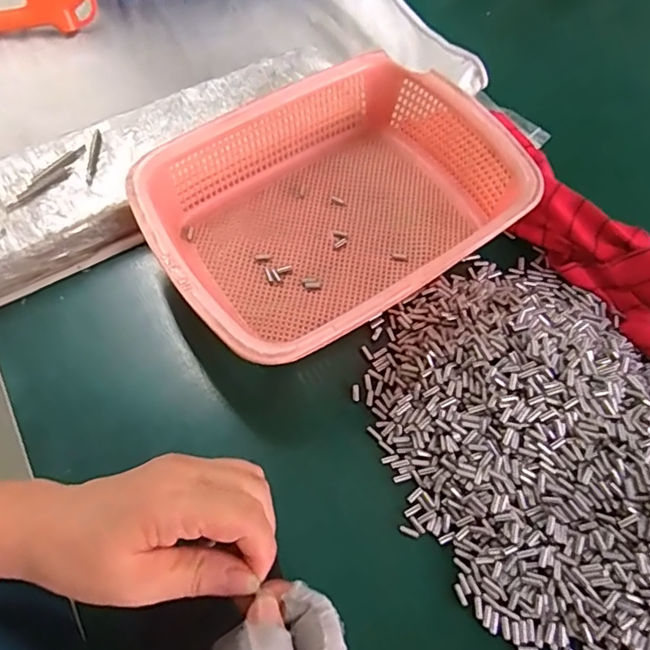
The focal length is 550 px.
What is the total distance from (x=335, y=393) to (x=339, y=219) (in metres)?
0.168

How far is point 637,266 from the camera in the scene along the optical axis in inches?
17.97

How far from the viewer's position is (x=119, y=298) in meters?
0.459

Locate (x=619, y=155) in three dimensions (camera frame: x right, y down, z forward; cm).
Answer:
(38.6, -22.2, 72.2)

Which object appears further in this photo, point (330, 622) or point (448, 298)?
point (448, 298)

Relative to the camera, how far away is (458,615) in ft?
1.195

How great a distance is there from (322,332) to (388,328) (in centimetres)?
9.8

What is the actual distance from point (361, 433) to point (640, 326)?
24.6 cm

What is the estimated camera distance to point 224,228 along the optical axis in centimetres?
49.2

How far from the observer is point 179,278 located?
390 mm

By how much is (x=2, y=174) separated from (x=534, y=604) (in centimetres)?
52.4

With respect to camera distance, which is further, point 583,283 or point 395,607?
point 583,283

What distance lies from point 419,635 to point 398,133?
0.437m

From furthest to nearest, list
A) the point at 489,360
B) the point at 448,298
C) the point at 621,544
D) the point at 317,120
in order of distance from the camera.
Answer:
the point at 317,120 > the point at 448,298 > the point at 489,360 > the point at 621,544

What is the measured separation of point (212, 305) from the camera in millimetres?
384

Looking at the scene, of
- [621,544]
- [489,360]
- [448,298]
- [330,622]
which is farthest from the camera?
[448,298]

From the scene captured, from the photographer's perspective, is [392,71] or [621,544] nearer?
[621,544]

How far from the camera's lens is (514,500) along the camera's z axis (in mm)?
386

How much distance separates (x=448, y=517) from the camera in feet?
1.272

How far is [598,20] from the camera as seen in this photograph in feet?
2.389

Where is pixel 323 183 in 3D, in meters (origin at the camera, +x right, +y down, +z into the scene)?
(-0.001, -0.134, 0.524)

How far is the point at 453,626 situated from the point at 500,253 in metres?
0.305

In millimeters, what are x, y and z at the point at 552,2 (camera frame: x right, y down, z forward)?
(315, -446, 764)
